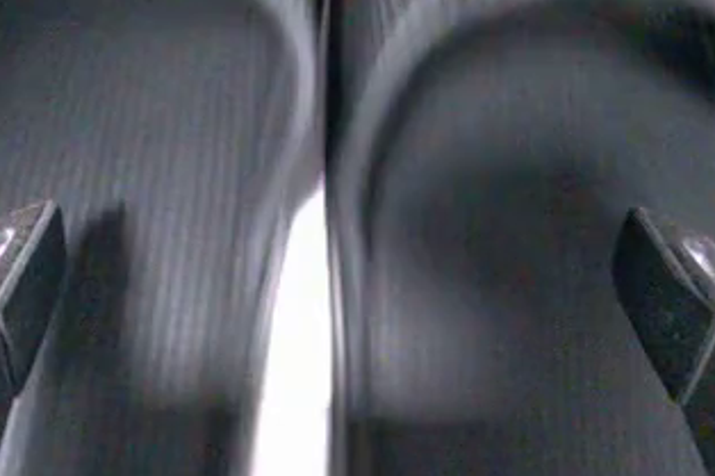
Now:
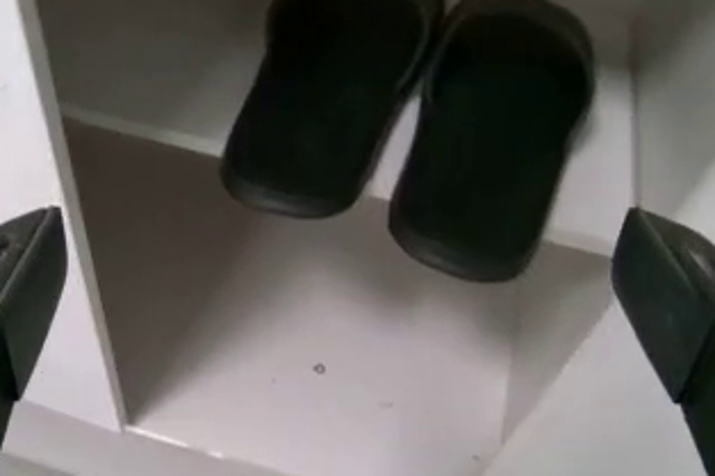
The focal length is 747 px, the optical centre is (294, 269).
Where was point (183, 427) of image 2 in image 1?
out of view
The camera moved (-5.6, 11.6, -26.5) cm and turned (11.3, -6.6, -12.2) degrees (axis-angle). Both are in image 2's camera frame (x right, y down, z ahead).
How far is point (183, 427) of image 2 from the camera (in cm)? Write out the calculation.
In image 1: out of view, so can't triangulate
Depth ≈ 52.5 cm
